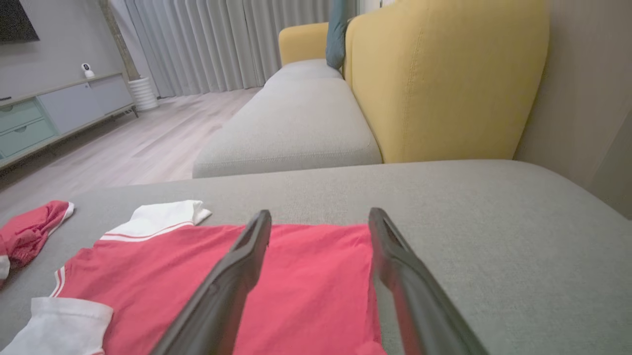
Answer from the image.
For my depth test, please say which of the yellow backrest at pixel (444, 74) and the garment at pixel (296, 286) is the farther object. the yellow backrest
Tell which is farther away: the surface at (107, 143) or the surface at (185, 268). the surface at (107, 143)
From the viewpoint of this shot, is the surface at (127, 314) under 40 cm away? yes
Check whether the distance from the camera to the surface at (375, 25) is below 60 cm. no
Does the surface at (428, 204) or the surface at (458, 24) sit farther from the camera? the surface at (458, 24)
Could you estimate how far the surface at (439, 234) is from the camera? 30.8 cm
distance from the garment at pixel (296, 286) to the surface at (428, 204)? 23.1 cm
